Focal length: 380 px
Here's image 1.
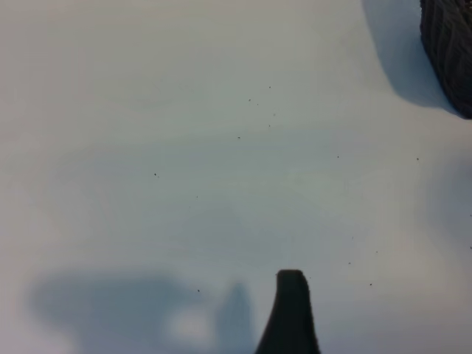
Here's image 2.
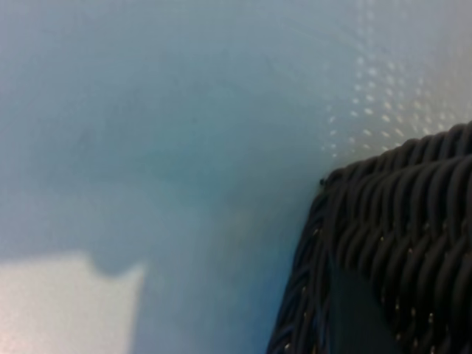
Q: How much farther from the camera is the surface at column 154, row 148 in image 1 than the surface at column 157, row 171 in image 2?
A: 23.4 cm
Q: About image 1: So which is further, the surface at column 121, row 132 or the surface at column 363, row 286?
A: the surface at column 121, row 132
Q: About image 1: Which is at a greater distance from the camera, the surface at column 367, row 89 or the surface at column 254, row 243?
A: the surface at column 367, row 89
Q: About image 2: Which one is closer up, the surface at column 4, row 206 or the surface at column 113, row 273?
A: the surface at column 4, row 206
